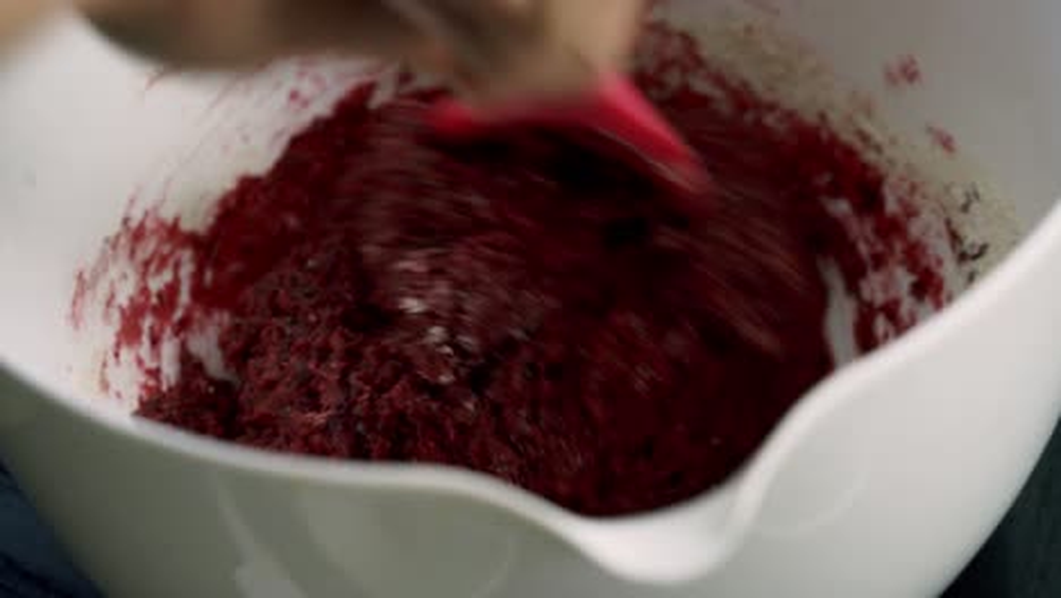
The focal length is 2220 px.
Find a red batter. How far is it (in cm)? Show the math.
Location: (522, 300)
Edges: (128, 320), (937, 279)
Apparent size = √((937 − 128)² + (320 − 279)²) = 810 px
Real size ≈ 20.2 cm
Depth = focal length × real size ÷ apparent size = 2220 × 20.2 ÷ 810 = 55.4 cm
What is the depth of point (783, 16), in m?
0.568
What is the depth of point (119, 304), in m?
0.548
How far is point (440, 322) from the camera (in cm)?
55.3
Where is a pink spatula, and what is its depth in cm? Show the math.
Location: (604, 123)
Edges: (440, 103), (699, 157)
Apparent size = √((699 − 440)² + (157 − 103)²) = 265 px
Real size ≈ 6.3 cm
Depth = focal length × real size ÷ apparent size = 2220 × 6.3 ÷ 265 = 52.8 cm
